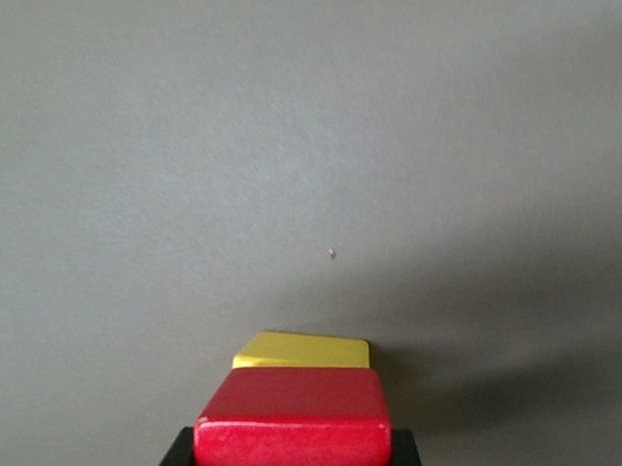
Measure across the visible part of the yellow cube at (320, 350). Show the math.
True span ≈ 5.2 cm
Opposite edges: (241, 350), (369, 350)
Apparent span = 369 - 241 = 128 px
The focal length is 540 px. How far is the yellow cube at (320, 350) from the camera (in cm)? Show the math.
Depth = focal length · true span / apparent span = 540 · 5.2 / 128 = 21.9 cm
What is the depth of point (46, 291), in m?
0.24
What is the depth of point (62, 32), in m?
0.23
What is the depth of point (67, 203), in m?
0.24
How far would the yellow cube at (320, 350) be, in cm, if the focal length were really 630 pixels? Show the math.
Depth = focal length · true span / apparent span = 630 · 5.2 / 128 = 25.6 cm
